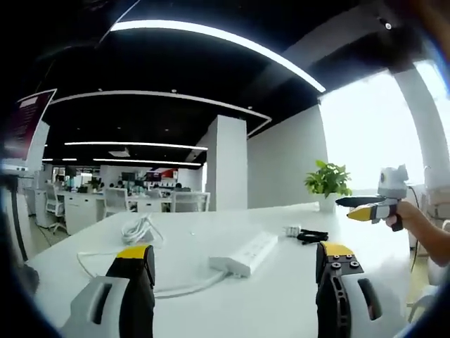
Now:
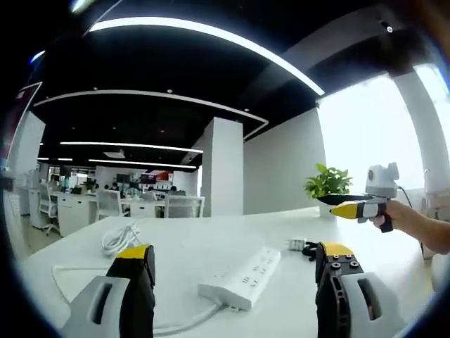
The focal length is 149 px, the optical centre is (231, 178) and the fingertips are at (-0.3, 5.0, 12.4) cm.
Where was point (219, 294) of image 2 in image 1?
[226, 263]
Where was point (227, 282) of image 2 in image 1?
[231, 254]
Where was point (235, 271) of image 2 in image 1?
[238, 247]
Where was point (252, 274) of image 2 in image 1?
[252, 250]
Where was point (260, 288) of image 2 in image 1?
[259, 259]
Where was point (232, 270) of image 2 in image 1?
[236, 247]
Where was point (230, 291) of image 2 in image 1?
[234, 260]
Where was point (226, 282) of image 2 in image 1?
[231, 254]
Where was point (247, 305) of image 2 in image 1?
[247, 272]
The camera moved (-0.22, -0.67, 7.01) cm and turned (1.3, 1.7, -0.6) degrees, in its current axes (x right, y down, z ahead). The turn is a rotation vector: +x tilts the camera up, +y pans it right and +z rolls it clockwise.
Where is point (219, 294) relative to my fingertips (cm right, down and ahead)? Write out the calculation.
Match in image 1: (226, 263)
Lens distortion: too large to triangulate
Estimated depth ≈ 16.7 cm
Right of the camera ≈ -1.8 cm
Down from the camera ≈ 16.8 cm
Offset = (right, down, depth) - fingertips = (-1.8, 16.8, 16.7) - (-0.3, 5.0, 12.4) = (-1.5, 11.8, 4.3) cm
Between the fingers? no
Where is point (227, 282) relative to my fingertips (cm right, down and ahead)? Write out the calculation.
Match in image 1: (231, 254)
Lens distortion: too large to triangulate
Estimated depth ≈ 18.6 cm
Right of the camera ≈ -0.6 cm
Down from the camera ≈ 15.8 cm
Offset = (right, down, depth) - fingertips = (-0.6, 15.8, 18.6) - (-0.3, 5.0, 12.4) = (-0.3, 10.8, 6.2) cm
Between the fingers? no
